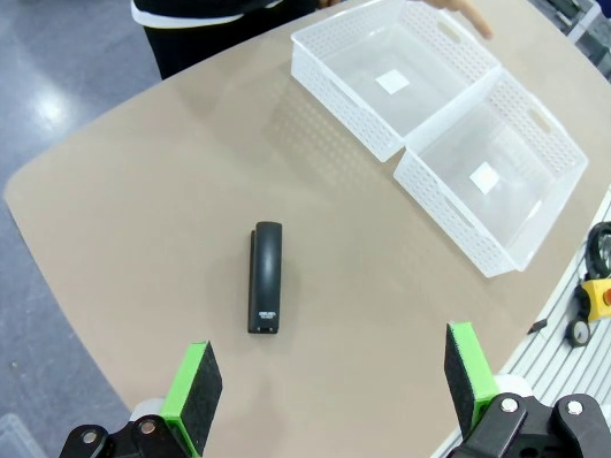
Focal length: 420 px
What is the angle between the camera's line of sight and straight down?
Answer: approx. 25°
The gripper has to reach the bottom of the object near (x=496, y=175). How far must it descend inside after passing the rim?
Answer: approx. 0.07 metres
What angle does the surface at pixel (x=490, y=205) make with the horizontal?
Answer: approx. 1°
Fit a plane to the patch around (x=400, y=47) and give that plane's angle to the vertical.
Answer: approx. 89°
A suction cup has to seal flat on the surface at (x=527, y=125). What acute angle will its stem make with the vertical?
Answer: approx. 84°
